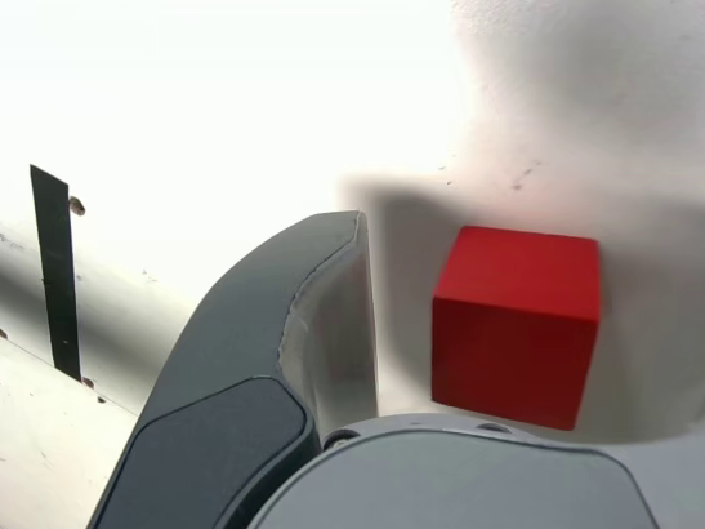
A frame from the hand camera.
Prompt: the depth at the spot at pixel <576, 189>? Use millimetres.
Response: Looks like 140 mm.

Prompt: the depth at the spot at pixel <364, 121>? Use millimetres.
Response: Looks like 152 mm.

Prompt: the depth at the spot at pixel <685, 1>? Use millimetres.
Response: Looks like 109 mm.

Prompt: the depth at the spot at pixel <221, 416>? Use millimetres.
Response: Looks like 71 mm.

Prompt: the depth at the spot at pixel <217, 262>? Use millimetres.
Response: Looks like 209 mm.

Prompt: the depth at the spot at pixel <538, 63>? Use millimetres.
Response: Looks like 126 mm.

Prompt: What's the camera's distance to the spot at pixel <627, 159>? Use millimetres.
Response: Looks like 131 mm.

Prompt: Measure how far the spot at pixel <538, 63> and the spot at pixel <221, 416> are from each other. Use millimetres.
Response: Around 112 mm.

